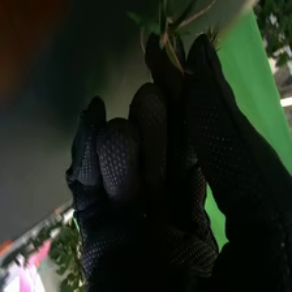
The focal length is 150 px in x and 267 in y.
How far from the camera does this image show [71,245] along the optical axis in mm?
2950

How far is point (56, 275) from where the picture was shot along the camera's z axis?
276.6cm

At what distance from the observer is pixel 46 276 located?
2.647m

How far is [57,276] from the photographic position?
2.769 metres

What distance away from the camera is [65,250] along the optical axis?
2.914 meters

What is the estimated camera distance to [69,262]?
2.920 meters
